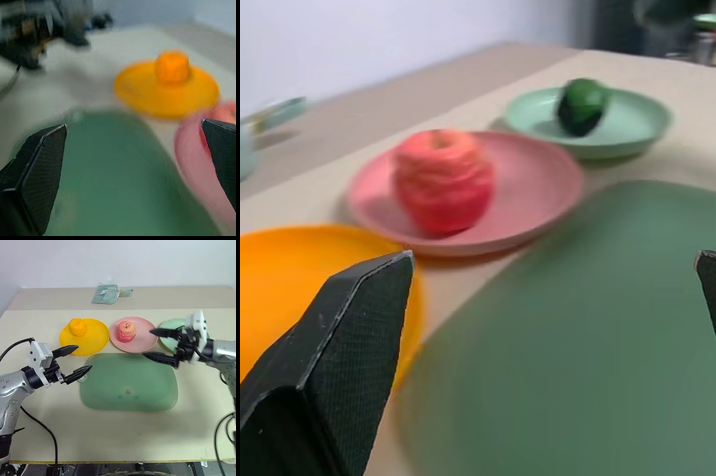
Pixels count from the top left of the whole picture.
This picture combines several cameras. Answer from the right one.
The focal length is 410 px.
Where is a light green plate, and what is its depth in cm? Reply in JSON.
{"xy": [638, 125], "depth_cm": 48.4}
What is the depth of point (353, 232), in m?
0.29
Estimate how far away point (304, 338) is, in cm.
6.2
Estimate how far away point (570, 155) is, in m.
0.41
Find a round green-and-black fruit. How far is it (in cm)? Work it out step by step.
Pixel: (581, 104)
Edges: (570, 134), (591, 80)
Span in the image = √((591 − 570)² + (134 − 80)²) = 58 px
Actual span ≈ 6.3 cm
Depth = focal length × actual span / span in the image = 410 × 6.3 / 58 = 44.5 cm
